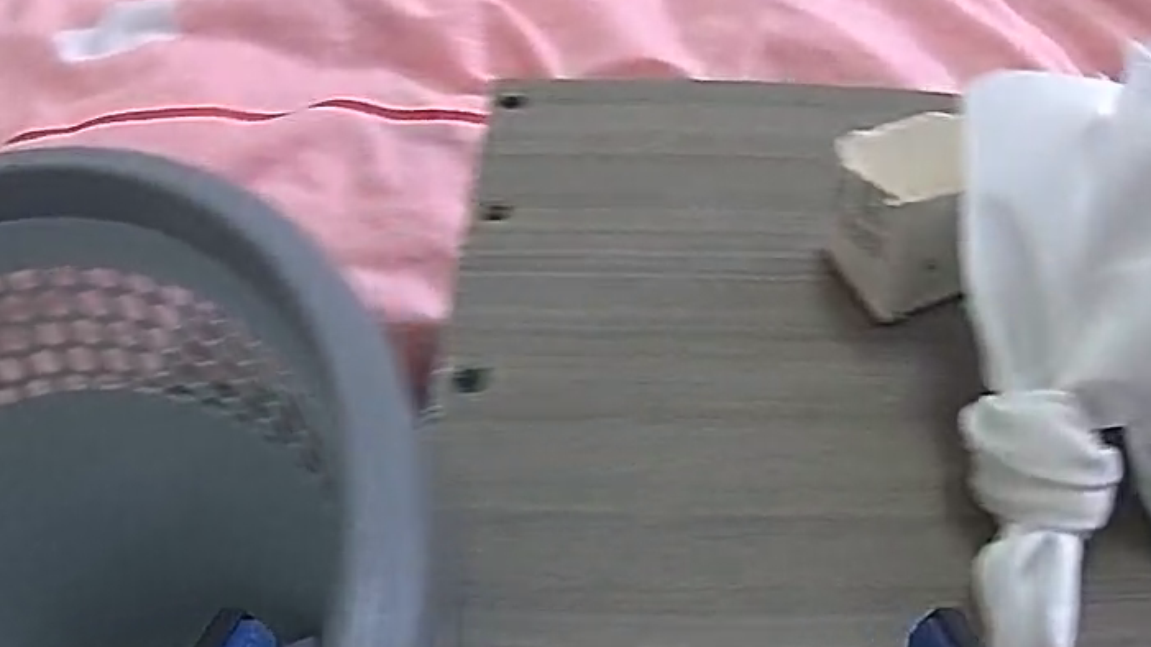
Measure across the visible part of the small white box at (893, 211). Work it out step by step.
True span ≈ 4.9 cm
Opposite edges: (892, 322), (895, 120)
Apparent span = √((895 − 892)² + (322 − 120)²) = 202 px
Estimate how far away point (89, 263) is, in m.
0.267
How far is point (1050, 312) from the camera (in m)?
0.184
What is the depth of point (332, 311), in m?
0.210
